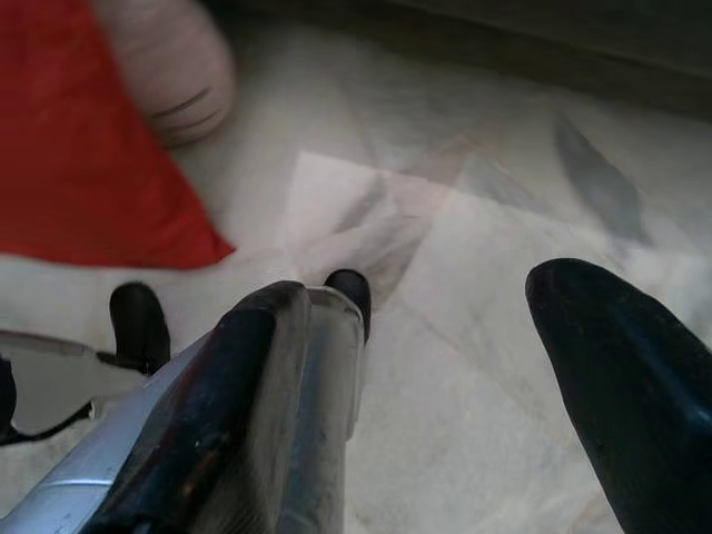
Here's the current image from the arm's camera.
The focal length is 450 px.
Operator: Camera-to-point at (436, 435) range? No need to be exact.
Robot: about 61 centimetres
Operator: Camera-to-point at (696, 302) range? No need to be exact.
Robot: about 61 centimetres
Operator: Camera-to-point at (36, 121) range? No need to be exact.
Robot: about 33 centimetres
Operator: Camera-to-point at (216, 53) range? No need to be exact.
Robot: about 49 centimetres
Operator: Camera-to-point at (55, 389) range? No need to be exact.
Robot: about 40 centimetres
